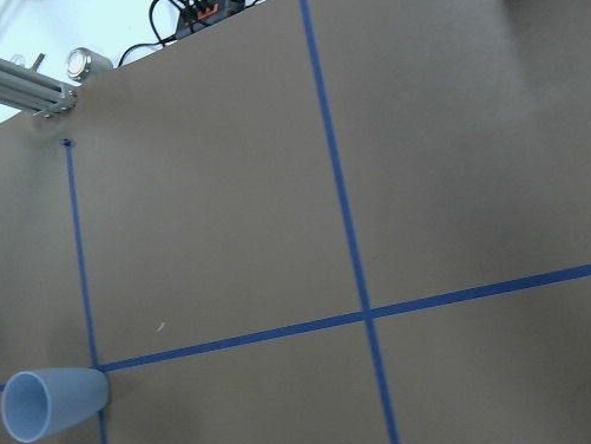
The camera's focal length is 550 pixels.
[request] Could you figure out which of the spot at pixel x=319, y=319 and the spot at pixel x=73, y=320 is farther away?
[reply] spot at pixel x=73, y=320
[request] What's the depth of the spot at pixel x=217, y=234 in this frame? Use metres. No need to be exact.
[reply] 0.67
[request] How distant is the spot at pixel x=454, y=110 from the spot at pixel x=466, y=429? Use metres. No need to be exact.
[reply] 0.32
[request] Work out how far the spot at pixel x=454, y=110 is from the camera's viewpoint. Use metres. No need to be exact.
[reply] 0.55
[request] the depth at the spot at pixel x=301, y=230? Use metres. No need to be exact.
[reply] 0.62
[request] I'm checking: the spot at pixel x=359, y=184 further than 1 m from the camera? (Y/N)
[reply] N
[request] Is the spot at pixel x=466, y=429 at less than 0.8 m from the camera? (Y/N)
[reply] Y
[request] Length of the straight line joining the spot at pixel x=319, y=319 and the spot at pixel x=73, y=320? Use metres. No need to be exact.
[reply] 0.37
